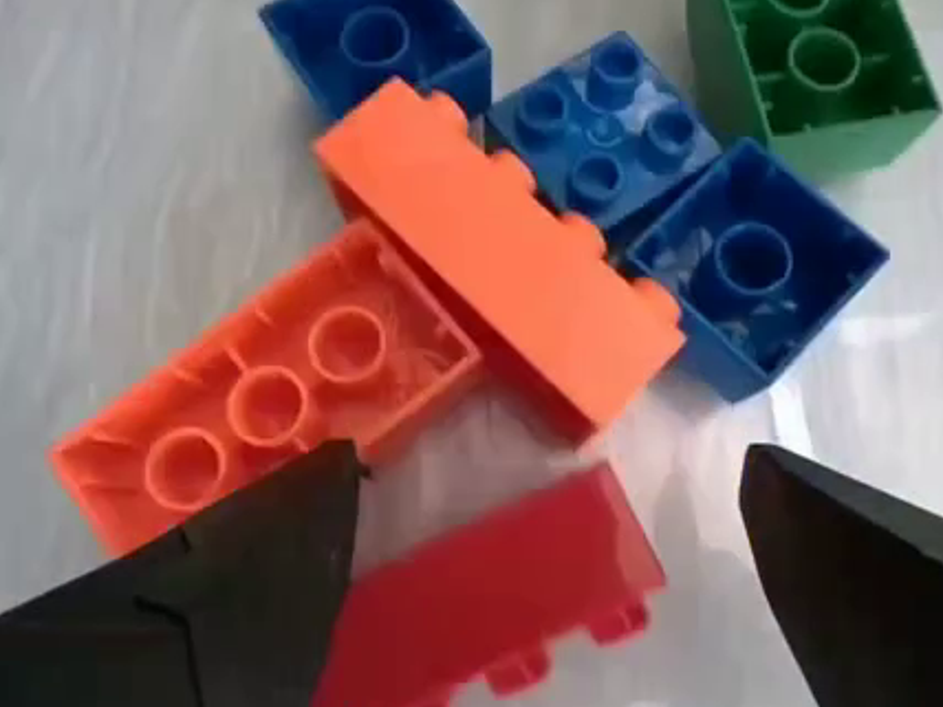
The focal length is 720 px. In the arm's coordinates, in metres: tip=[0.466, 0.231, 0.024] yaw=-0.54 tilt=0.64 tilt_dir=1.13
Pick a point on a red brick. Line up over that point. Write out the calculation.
Red brick: at (485, 600)
Where the gripper would land: (550, 486)
Error right in the picture ≈ -0.009 m
Error up in the picture ≈ -0.017 m
Picture right, in the arm's axes = (cos(yaw), sin(yaw)) = (cos(-0.54), sin(-0.54)) = (0.858, -0.514)
Picture up, in the arm's axes = (-sin(yaw), cos(yaw)) = (0.514, 0.858)
Move = error right * picture right + error up * picture up = -0.009 * (0.858, -0.514) + (-0.017) * (0.514, 0.858) = (-0.016, -0.010) m
New position = tip + move = (0.466, 0.231) + (-0.016, -0.010) = (0.450, 0.221) m
Distance to move = sqrt((-0.016)^2 + (-0.010)^2) = 0.019 m
Lined up already (within 0.02 m)? 0.019 < 0.02, so yes
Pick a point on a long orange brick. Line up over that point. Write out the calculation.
Long orange brick: at (496, 258)
Where the gripper would land: (550, 486)
Error right in the picture ≈ -0.008 m
Error up in the picture ≈ 0.031 m
Picture right, in the arm's axes = (cos(yaw), sin(yaw)) = (cos(-0.54), sin(-0.54)) = (0.858, -0.514)
Picture up, in the arm's axes = (-sin(yaw), cos(yaw)) = (0.514, 0.858)
Move = error right * picture right + error up * picture up = -0.008 * (0.858, -0.514) + 0.031 * (0.514, 0.858) = (0.009, 0.031) m
New position = tip + move = (0.466, 0.231) + (0.009, 0.031) = (0.475, 0.262) m
Distance to move = sqrt(0.009^2 + 0.031^2) = 0.032 m
Lined up already (within 0.02 m)? 0.032 >= 0.02, so no
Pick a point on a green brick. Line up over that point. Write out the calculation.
Green brick: at (811, 60)
Where the gripper would land: (550, 486)
Error right in the picture ≈ 0.049 m
Error up in the picture ≈ 0.075 m
Picture right, in the arm's axes = (cos(yaw), sin(yaw)) = (cos(-0.54), sin(-0.54)) = (0.858, -0.514)
Picture up, in the arm's axes = (-sin(yaw), cos(yaw)) = (0.514, 0.858)
Move = error right * picture right + error up * picture up = 0.049 * (0.858, -0.514) + 0.075 * (0.514, 0.858) = (0.081, 0.039) m
New position = tip + move = (0.466, 0.231) + (0.081, 0.039) = (0.547, 0.270) m
Distance to move = sqrt(0.081^2 + 0.039^2) = 0.090 m
Lined up already (within 0.02 m)? 0.090 >= 0.02, so no
